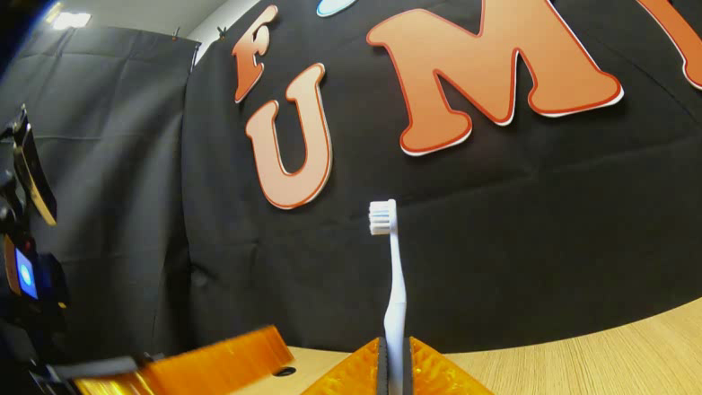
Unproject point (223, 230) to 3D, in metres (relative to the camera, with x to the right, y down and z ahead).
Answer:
(-0.398, 0.107, 0.824)

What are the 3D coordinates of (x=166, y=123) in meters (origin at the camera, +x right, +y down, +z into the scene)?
(-0.714, -0.328, 0.904)

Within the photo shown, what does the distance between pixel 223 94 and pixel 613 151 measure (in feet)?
3.611

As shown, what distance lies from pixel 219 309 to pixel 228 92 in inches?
32.23

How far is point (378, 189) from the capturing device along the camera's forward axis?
511mm

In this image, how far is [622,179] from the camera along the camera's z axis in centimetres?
26.4

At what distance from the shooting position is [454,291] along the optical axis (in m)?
0.433

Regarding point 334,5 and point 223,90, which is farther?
point 223,90

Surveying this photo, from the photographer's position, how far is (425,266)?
46.4cm

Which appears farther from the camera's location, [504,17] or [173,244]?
[173,244]

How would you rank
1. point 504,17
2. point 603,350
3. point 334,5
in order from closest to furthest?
point 603,350 → point 504,17 → point 334,5

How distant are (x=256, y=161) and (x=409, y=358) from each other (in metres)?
0.753

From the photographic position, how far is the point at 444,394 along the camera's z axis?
7.7cm

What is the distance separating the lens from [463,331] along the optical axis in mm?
424

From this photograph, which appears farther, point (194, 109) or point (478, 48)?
point (194, 109)

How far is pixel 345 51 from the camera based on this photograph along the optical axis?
0.549 metres

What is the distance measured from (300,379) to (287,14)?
1.085m

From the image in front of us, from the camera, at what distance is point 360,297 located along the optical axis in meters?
0.555

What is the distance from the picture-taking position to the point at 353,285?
1.848 ft

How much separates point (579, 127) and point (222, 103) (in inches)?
40.33

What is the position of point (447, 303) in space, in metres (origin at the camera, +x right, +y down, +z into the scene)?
(0.162, 0.207, 0.442)

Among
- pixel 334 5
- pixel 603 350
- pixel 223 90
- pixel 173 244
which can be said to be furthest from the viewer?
pixel 223 90

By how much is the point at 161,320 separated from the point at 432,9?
1.137 m
